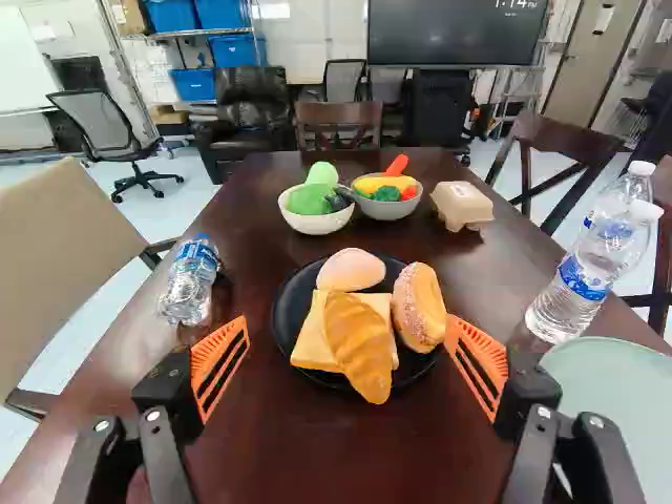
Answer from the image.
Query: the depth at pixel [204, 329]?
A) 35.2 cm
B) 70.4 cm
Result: A
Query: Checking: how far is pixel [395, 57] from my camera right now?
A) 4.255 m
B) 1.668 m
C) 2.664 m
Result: C
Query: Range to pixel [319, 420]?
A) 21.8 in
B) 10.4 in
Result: B
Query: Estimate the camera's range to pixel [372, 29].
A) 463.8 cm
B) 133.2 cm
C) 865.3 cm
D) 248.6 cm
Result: D
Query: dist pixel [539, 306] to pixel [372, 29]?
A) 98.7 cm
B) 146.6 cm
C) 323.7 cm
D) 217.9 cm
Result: C
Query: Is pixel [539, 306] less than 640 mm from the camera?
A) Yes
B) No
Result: A
